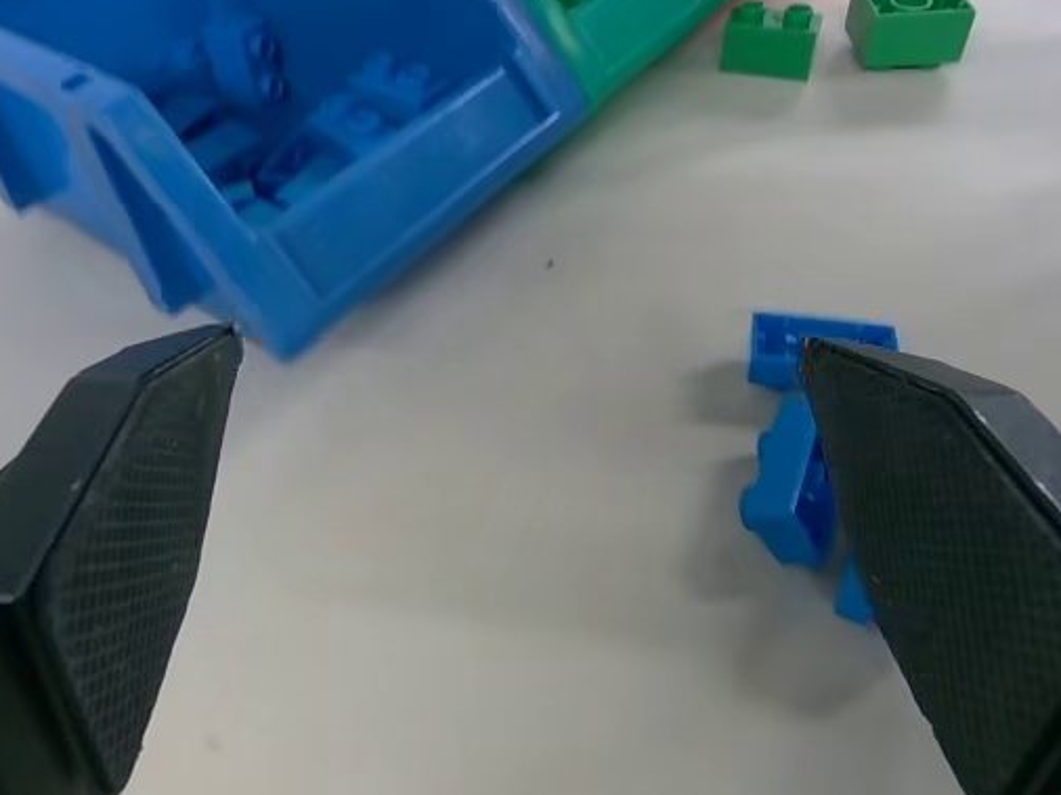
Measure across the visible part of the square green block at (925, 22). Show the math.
Real size ≈ 4.3 cm
Opposite edges: (846, 22), (973, 22)
Size in pixels = 973 − 846 = 127 px
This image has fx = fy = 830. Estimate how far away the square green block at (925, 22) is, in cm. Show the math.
Distance from the camera = focal length × real size ÷ size in pixels = 830 × 4.3 ÷ 127 = 28.1 cm
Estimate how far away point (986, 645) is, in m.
0.07
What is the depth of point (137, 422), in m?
0.07
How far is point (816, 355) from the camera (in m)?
0.10
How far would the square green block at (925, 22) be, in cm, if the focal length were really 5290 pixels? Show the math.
Distance from the camera = focal length × real size ÷ size in pixels = 5290 × 4.3 ÷ 127 = 179.1 cm
